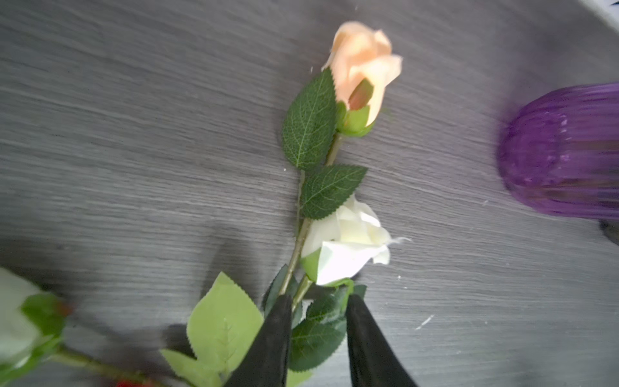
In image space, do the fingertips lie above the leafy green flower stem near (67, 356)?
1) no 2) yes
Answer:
2
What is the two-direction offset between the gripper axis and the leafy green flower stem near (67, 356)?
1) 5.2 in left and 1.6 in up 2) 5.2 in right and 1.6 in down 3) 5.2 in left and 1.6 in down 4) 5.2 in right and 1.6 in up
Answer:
3
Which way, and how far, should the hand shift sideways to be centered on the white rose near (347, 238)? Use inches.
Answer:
0.7 in right
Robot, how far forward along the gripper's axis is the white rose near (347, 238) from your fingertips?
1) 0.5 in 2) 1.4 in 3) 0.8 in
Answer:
2
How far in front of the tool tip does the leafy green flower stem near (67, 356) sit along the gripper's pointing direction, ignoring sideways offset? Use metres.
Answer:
0.005 m
